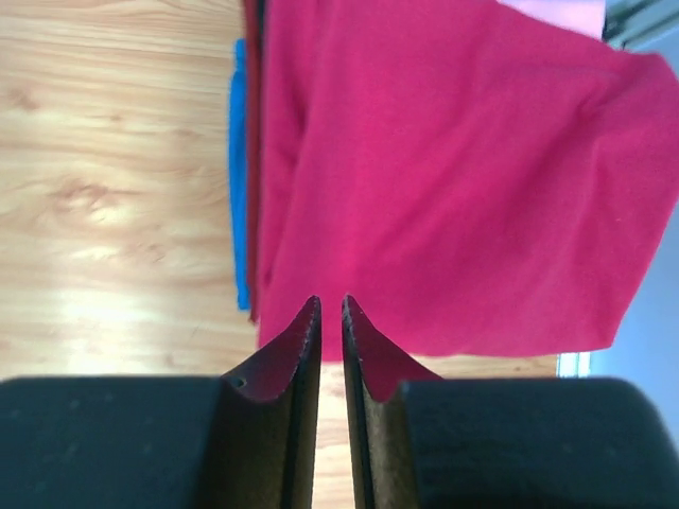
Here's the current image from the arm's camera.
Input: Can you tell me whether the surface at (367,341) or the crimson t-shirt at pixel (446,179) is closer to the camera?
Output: the surface at (367,341)
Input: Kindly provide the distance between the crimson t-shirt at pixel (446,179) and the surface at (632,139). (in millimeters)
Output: 103 mm
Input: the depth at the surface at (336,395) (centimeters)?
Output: 30.6 cm
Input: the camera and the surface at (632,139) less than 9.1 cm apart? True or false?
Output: false
